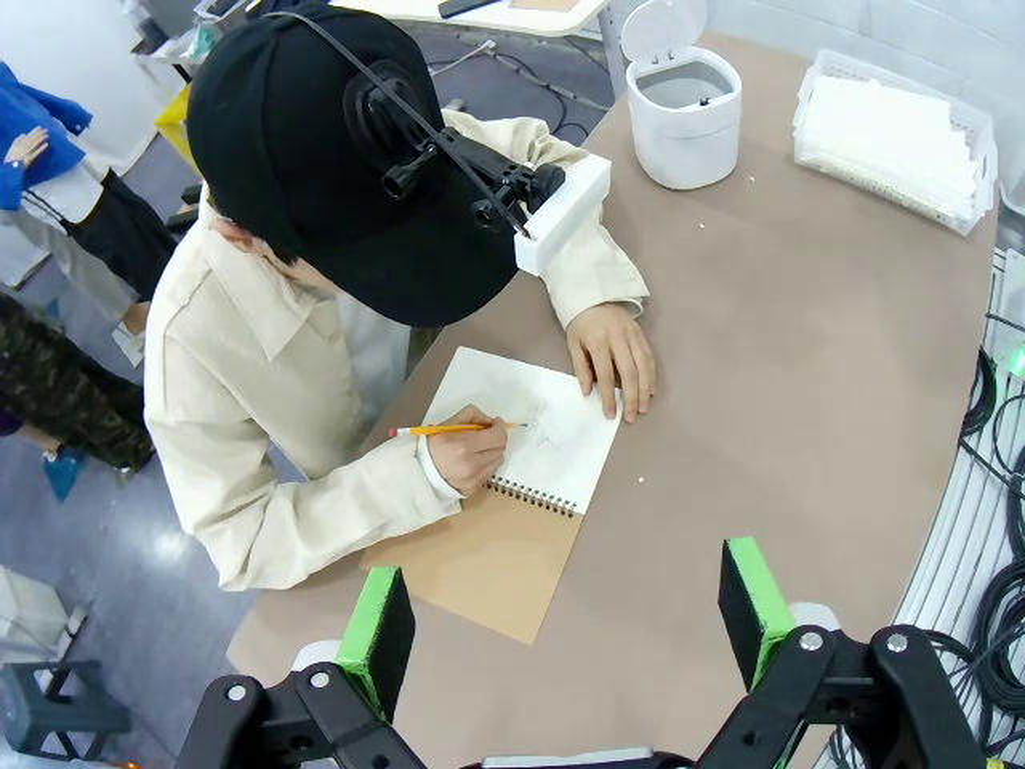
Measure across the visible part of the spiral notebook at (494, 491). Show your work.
Real size ≈ 27.9 cm
Edges: (444, 607), (548, 370)
Size in the image = √((548 − 444)² + (607 − 370)²) = 259 px
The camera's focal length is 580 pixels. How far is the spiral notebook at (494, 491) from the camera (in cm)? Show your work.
Depth = focal length × real size ÷ size in the image = 580 × 27.9 ÷ 259 = 62.5 cm
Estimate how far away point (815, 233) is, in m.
0.63
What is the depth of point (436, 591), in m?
0.57
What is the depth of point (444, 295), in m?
0.38
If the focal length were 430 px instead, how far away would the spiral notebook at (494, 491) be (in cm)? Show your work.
Depth = focal length × real size ÷ size in the image = 430 × 27.9 ÷ 259 = 46.3 cm
